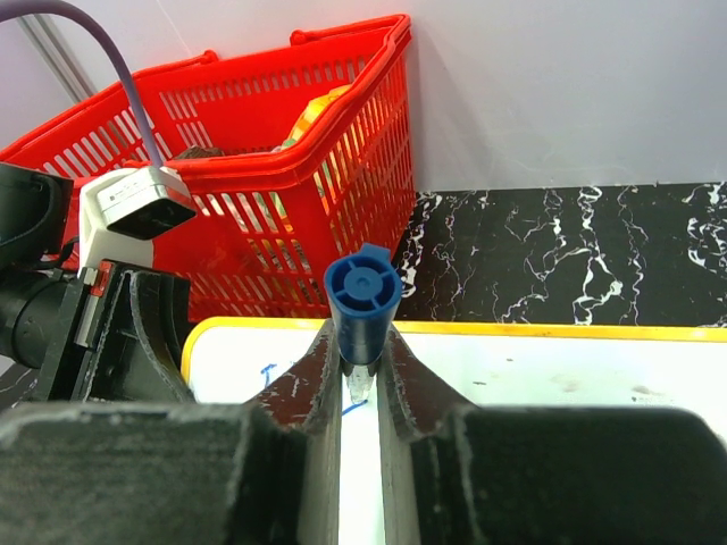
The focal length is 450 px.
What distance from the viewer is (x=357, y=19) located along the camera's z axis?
1.705ft

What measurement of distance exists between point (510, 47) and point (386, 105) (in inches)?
6.24

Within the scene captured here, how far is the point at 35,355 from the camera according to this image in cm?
25.7

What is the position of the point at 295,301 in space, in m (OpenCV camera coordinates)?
(-0.072, 0.024, 0.446)

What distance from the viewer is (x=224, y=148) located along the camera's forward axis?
0.686 metres

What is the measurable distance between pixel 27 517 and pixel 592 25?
0.564 m

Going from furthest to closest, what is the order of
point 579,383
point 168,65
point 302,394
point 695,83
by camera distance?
point 168,65
point 695,83
point 579,383
point 302,394

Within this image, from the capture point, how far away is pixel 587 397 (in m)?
0.179

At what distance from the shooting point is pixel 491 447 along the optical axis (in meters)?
0.032

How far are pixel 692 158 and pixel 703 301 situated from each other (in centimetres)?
20.0

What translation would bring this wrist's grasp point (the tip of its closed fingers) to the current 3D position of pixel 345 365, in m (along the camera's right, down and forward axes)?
(-0.004, 0.004, -0.033)

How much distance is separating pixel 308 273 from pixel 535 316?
0.755ft

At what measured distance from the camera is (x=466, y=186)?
630mm

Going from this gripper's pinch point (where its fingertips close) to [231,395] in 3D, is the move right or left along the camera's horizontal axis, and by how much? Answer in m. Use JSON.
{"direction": "left", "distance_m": 0.075}

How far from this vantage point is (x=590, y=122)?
519mm

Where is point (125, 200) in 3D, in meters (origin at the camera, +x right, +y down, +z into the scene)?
(-0.138, -0.044, 0.252)

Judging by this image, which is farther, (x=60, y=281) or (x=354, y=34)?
(x=354, y=34)

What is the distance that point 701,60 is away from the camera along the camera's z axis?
1.458ft

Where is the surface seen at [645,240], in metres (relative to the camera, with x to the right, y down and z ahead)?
(0.303, -0.041, 0.480)

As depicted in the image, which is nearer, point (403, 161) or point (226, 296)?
point (226, 296)

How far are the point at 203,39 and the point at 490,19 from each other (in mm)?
377

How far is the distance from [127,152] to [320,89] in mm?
304

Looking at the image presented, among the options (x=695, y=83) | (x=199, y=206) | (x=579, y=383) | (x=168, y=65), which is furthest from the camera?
(x=168, y=65)

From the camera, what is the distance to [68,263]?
29.1 cm

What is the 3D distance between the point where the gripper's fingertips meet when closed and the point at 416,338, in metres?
0.059

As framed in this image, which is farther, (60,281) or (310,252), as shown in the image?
(310,252)

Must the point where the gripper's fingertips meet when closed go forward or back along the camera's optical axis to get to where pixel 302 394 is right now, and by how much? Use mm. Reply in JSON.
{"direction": "back", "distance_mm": 63}
